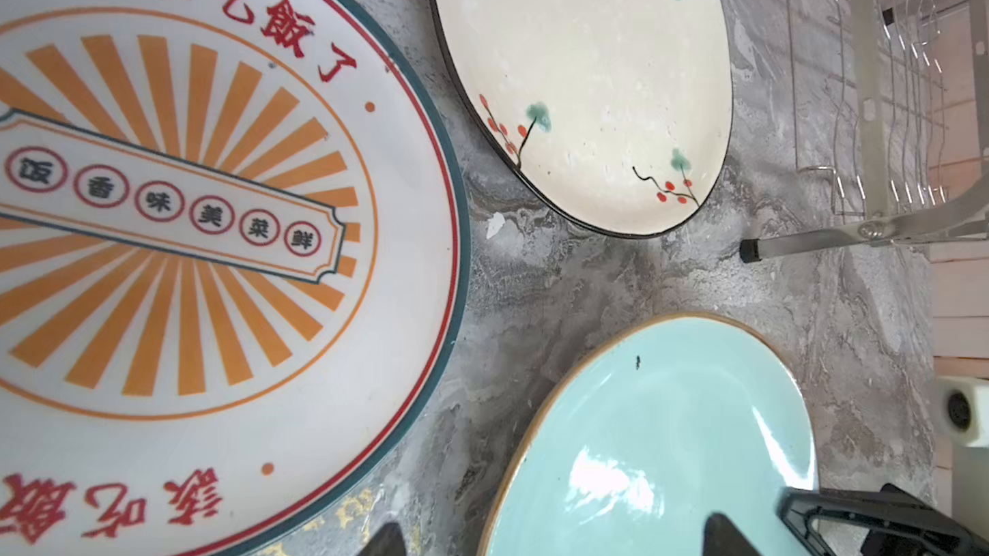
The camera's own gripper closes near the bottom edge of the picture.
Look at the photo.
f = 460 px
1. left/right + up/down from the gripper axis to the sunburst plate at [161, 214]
114 mm to the left, 44 mm up
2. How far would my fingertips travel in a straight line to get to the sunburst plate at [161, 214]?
approximately 140 mm
